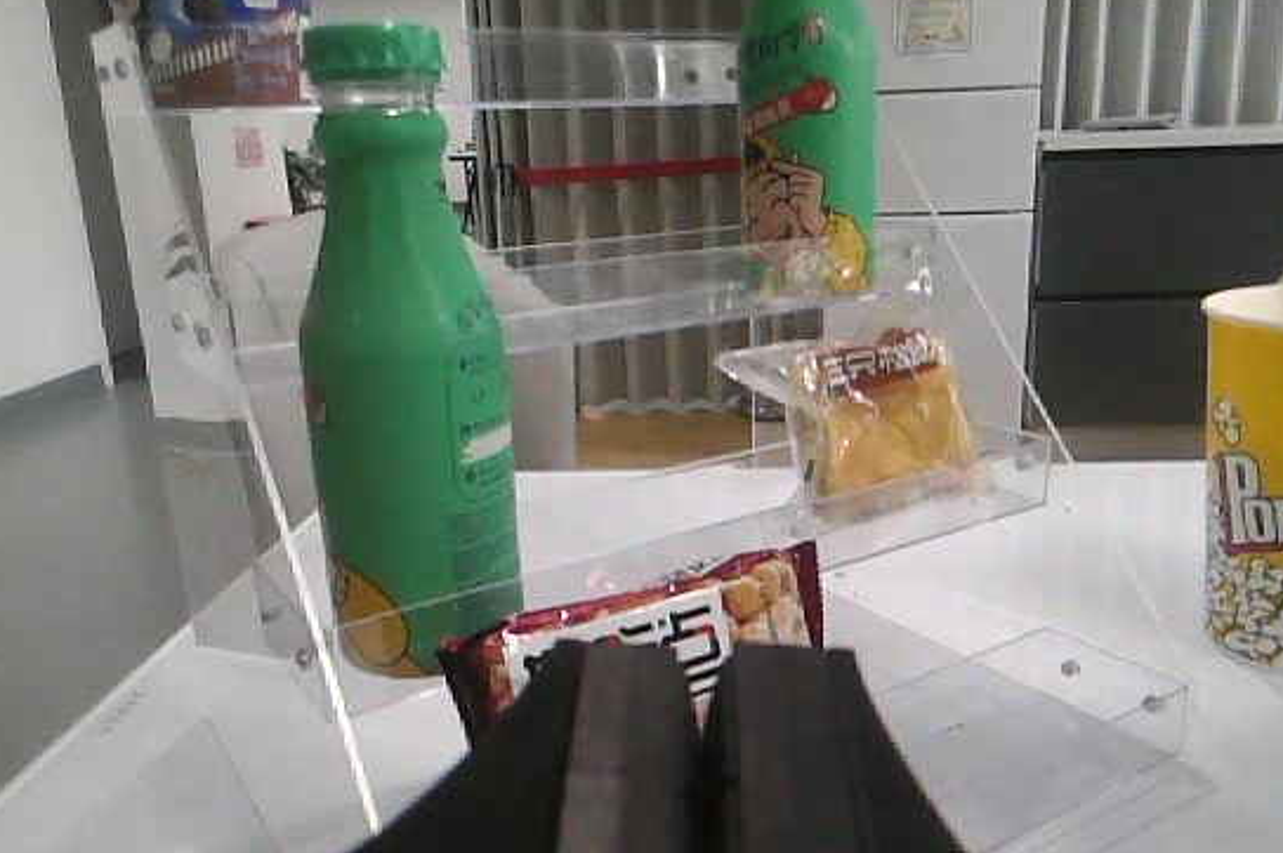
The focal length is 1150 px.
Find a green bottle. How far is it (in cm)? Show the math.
Location: (402, 333)
Endpoints: (300, 359), (502, 335)
Size in the image = √((502 - 300)² + (359 - 335)²) = 203 px
Actual size ≈ 6.3 cm
Distance from the camera = focal length · actual size / size in the image = 1150 · 6.3 / 203 = 35.7 cm
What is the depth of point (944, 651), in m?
0.615
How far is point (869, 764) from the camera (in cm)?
9.4
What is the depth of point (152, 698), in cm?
59.0
